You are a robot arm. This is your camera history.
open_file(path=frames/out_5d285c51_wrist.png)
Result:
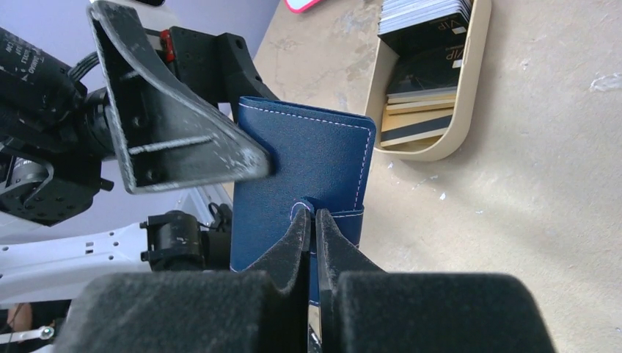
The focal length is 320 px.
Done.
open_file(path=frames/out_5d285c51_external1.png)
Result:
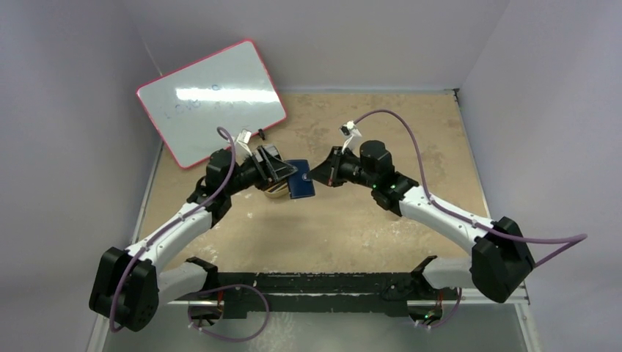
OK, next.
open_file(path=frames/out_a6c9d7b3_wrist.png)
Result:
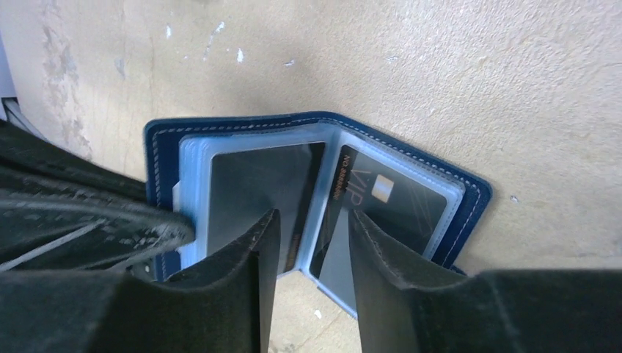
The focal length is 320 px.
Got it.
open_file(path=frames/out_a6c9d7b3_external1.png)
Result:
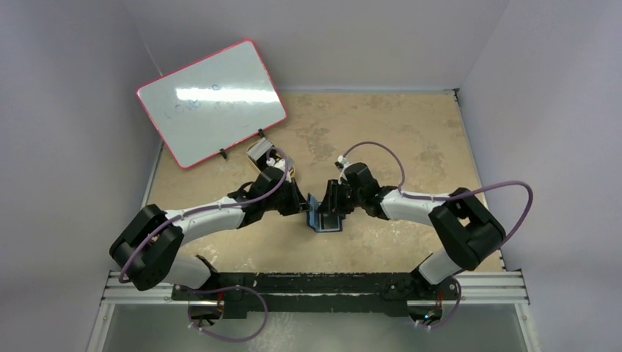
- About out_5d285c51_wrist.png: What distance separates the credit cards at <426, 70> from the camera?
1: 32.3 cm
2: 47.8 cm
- 1
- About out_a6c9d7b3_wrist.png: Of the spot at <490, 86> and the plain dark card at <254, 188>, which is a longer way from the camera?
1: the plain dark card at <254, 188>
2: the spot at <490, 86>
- 1
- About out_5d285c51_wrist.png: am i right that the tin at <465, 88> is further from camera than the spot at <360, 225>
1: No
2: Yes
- 2
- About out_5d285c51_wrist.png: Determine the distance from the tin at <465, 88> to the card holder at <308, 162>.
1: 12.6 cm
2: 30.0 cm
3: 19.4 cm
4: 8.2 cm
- 3
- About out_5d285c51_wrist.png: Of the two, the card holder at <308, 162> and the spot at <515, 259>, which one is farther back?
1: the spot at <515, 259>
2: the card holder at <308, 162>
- 1
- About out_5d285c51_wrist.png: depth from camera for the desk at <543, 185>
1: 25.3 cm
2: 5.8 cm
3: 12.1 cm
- 1
